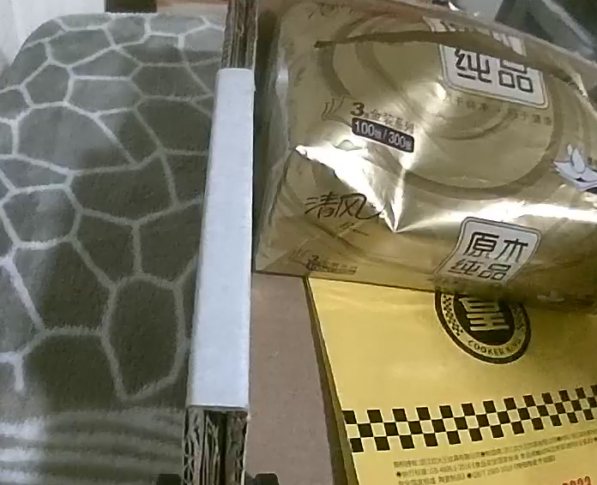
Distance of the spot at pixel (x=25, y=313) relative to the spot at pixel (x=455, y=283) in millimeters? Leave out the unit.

135

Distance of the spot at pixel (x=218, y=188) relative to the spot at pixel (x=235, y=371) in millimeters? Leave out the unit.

41

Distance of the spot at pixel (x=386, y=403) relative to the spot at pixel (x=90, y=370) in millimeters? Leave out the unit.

84

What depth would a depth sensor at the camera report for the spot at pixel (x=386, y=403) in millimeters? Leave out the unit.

141

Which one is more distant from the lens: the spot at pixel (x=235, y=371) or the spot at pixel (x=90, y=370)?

spot at pixel (x=90, y=370)

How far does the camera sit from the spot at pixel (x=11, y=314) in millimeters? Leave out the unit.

139

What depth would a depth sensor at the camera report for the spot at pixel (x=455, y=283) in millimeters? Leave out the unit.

167

